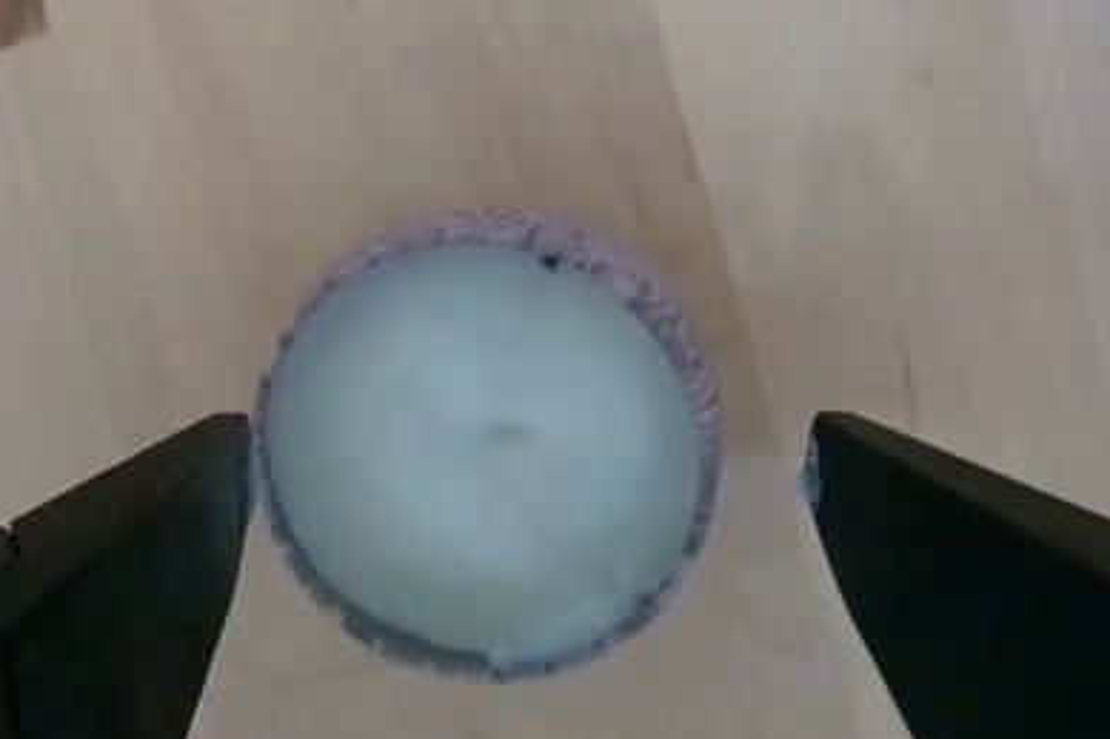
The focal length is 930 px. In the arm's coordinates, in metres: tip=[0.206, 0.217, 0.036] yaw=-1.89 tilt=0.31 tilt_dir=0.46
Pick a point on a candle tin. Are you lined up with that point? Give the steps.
Candle tin: at (489, 443)
Going straight down, the gripper lands at: (537, 427)
Error right in the picture ~ -0.006 m
Error up in the picture ~ -0.003 m
Picture right, in the arm's axes = (cos(yaw), sin(yaw)) = (cos(-1.89), sin(-1.89)) = (-0.314, -0.949)
Picture up, in the arm's axes = (-sin(yaw), cos(yaw)) = (0.949, -0.314)
Move = error right * picture right + error up * picture up = -0.006 * (-0.314, -0.949) + (-0.003) * (0.949, -0.314) = (-0.001, 0.007) m
New position = tip + move = (0.206, 0.217) + (-0.001, 0.007) = (0.205, 0.224) m
Distance to move = sqrt((-0.001)**2 + 0.007**2) = 0.007 m
Lined up (within 0.02 m)? 0.007 < 0.02, so yes
